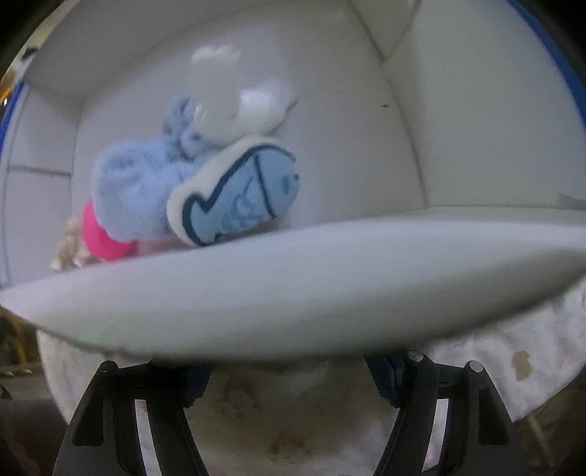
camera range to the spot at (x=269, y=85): 11 cm
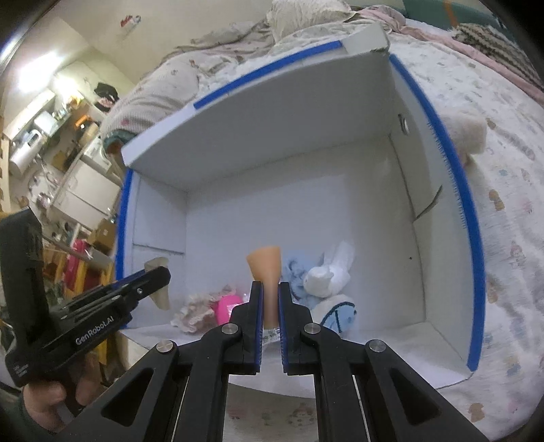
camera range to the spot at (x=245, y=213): 27 cm
